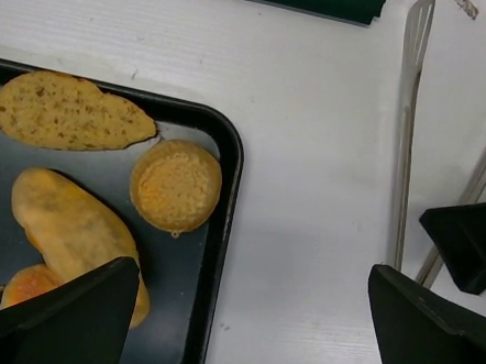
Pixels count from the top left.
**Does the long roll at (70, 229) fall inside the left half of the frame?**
yes

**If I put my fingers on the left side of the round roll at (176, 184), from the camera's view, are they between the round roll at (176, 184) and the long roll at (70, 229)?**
yes

